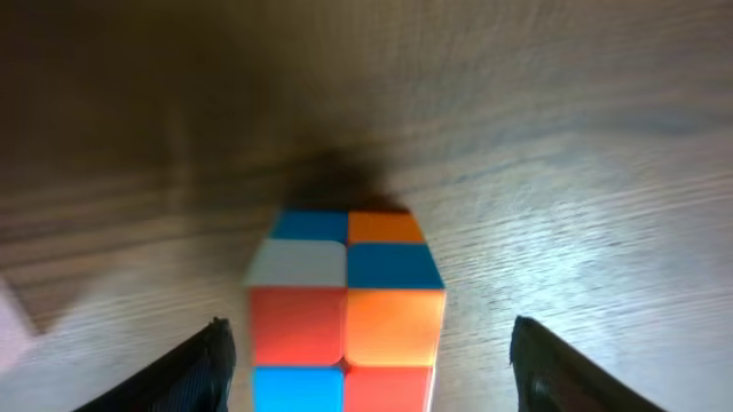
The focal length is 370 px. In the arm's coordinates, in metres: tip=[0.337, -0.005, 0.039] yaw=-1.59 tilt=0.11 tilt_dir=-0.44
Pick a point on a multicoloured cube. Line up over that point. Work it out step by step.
Multicoloured cube: at (345, 284)
Spot straight below the gripper: (362, 340)
Gap right in the picture: about -0.004 m
Gap up in the picture: about 0.016 m
Picture right, in the arm's axes = (cos(yaw), sin(yaw)) = (cos(-1.59), sin(-1.59)) = (-0.019, -1.000)
Picture up, in the arm's axes = (-sin(yaw), cos(yaw)) = (1.000, -0.019)
Move = gap right * picture right + gap up * picture up = -0.004 * (-0.019, -1.000) + 0.016 * (1.000, -0.019) = (0.016, 0.004) m
Goal = tip + move = (0.337, -0.005) + (0.016, 0.004) = (0.353, -0.001) m
Distance to move = sqrt(0.016^2 + 0.004^2) = 0.016 m
Lined up to begin with (within 0.02 m)? 0.016 < 0.02, so yes
